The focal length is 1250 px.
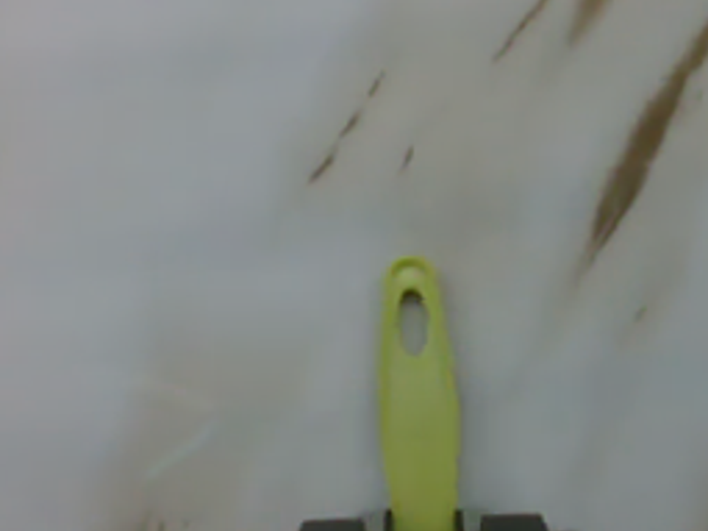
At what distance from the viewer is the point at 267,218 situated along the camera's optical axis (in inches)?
10.51

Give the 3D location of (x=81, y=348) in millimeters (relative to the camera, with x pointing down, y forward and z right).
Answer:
(17, 270, -57)

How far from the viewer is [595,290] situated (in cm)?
26.4

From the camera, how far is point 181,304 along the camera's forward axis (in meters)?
0.268

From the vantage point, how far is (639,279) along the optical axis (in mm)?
264

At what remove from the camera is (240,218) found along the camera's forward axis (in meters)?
0.267

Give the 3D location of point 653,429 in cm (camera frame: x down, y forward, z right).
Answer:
(3.5, 26.4, 6.4)

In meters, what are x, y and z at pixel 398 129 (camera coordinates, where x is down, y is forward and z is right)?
(-0.029, 0.265, 0.009)

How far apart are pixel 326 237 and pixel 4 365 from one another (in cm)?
7.2

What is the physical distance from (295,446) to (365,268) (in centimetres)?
4.0

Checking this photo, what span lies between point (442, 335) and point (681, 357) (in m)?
0.051

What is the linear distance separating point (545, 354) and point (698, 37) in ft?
0.246

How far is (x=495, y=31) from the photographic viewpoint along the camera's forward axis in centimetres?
26.3

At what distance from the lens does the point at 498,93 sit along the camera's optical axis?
264 mm

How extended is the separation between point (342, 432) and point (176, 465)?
35mm

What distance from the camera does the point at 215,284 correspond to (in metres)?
0.268

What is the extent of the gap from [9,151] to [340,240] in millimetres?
72

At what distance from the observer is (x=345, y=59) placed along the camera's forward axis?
26.5cm
